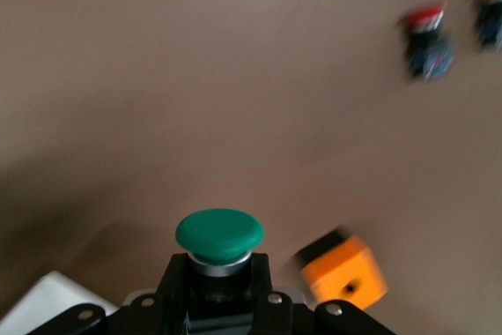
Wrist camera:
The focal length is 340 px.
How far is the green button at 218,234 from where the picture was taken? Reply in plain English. Along the camera's viewing axis, the green button at 218,234 is 5.7 in out.
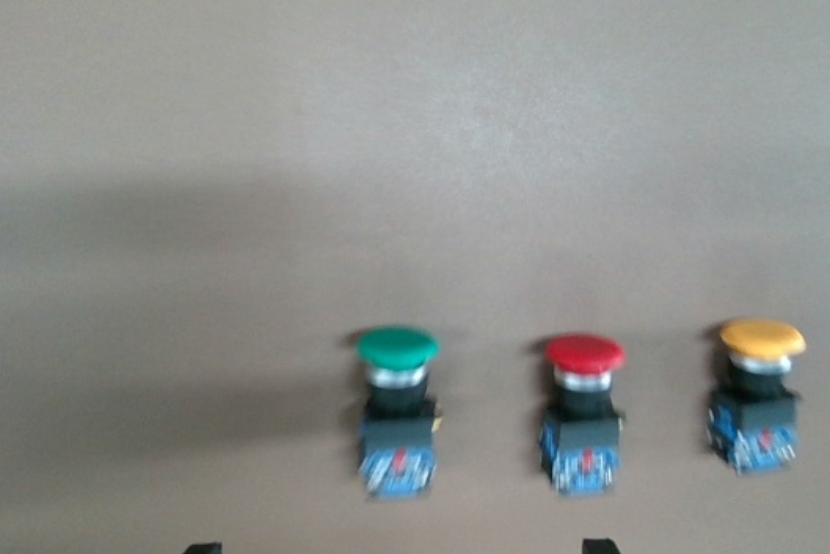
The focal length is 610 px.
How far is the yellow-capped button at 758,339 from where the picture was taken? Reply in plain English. Along the camera's viewing axis, the yellow-capped button at 758,339 is 12.2 in out.
